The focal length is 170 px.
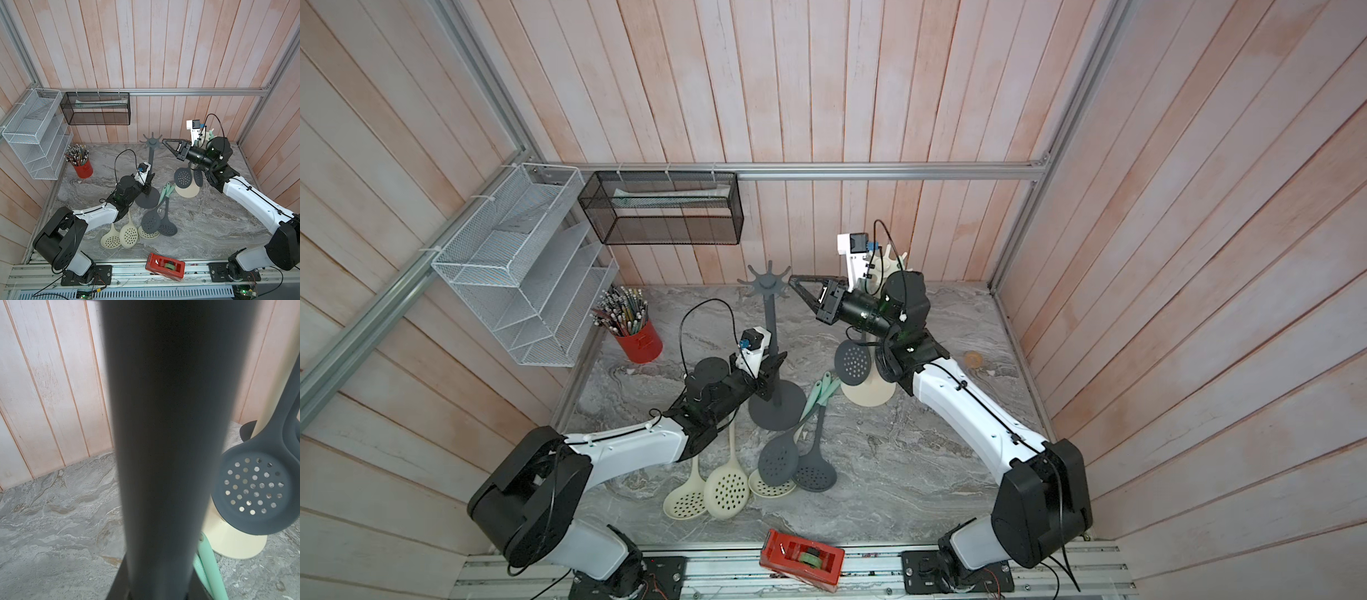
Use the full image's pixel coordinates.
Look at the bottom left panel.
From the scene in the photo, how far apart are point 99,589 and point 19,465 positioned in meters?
0.328

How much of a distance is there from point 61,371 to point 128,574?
42.8 cm

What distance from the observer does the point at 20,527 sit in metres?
0.317

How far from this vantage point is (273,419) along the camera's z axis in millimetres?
172

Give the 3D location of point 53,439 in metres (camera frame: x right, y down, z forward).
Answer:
(-0.239, -0.024, 0.432)

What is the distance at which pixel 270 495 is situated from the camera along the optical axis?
194 millimetres

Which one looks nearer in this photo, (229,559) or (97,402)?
(229,559)

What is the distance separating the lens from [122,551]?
27.6 centimetres

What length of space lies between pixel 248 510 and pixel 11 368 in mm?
467

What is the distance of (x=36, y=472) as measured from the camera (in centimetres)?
43.8

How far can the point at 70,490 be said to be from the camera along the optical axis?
38.4 cm

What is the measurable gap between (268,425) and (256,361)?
0.530 m

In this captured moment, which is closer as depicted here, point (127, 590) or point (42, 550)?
point (127, 590)

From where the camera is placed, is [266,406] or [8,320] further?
[8,320]

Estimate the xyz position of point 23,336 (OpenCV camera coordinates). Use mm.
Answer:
(-237, -202, 335)

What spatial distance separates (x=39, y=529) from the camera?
0.314 m

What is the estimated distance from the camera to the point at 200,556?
0.250 m
